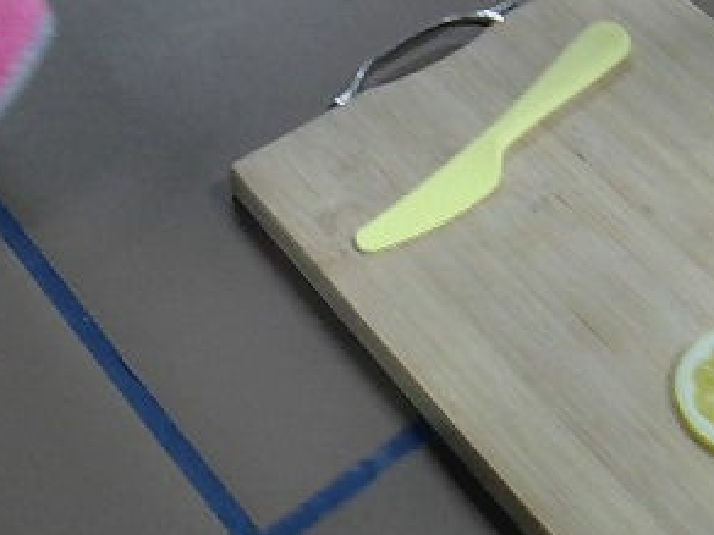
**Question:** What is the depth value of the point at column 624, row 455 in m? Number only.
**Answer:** 0.432

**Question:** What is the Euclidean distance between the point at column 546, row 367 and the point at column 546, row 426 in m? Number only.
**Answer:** 0.026

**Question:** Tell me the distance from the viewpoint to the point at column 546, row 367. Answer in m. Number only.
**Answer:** 0.452

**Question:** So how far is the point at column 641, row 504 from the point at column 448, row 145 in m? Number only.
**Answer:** 0.182

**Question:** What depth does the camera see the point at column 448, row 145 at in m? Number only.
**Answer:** 0.516

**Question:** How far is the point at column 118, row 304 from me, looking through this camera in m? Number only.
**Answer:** 0.476

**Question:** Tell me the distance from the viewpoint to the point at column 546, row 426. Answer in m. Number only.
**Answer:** 0.438

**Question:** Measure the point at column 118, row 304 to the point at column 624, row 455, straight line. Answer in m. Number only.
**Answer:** 0.214

